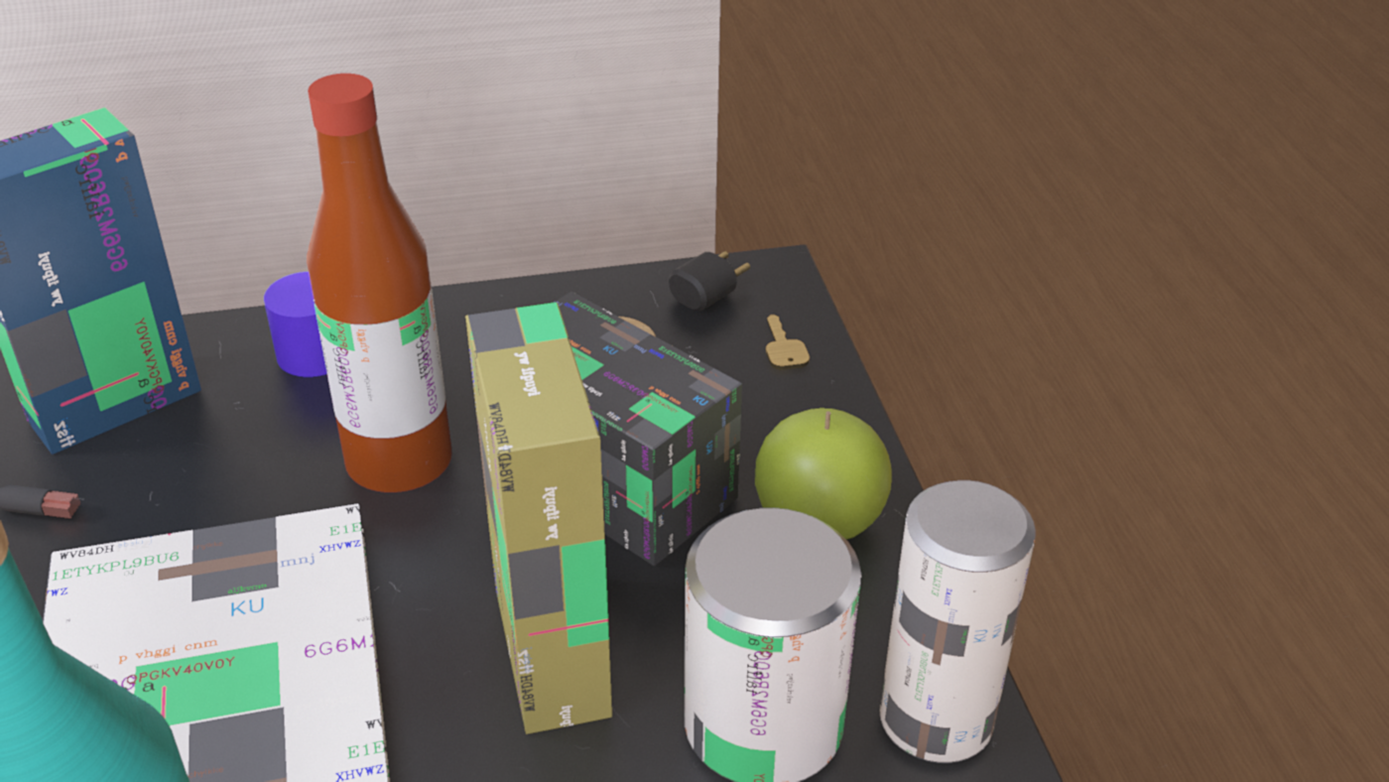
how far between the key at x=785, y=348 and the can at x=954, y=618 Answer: 32.6 cm
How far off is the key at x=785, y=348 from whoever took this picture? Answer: 91.5 cm
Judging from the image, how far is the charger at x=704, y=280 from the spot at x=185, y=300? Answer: 58.7 cm
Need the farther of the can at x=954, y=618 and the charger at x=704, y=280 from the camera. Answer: the charger
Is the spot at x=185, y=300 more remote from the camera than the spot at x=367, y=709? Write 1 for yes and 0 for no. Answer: 1
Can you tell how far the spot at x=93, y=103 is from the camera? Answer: 117.7 cm
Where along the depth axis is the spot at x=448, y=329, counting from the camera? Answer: 93.3 cm
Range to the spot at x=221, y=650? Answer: 70.6 cm
